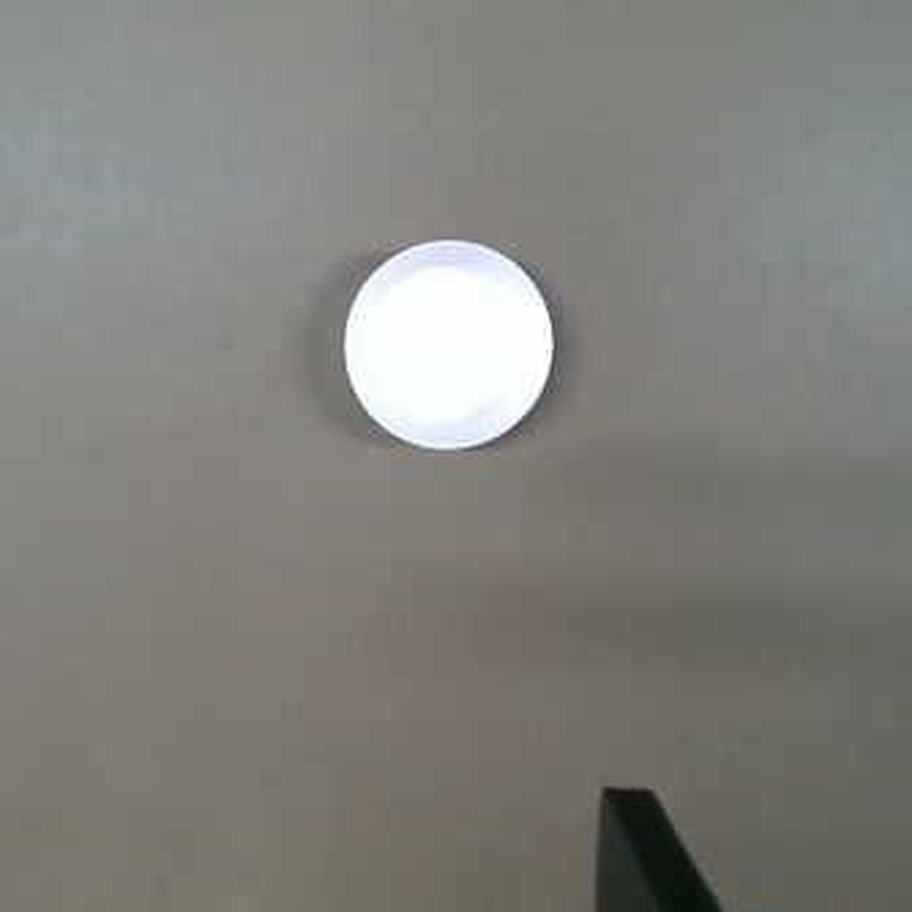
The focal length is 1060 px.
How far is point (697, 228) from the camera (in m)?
0.643
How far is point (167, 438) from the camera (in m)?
0.668
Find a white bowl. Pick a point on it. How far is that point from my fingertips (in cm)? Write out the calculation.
Where the fingertips would meet: pixel (288, 848), depth: about 16.4 cm
White bowl: pixel (446, 326), depth: about 65.1 cm
Ahead = object depth - fingertip depth = 65.1 - 16.4 = 48.7 cm
Right of the fingertips: about 6.6 cm
Down from the fingertips: about -13.7 cm
Distance = sqrt(ahead^2 + right^2 + down^2) = sqrt(48.7^2 + 6.6^2 + (-13.7)^2) = 51.0 cm
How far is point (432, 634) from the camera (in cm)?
68.2
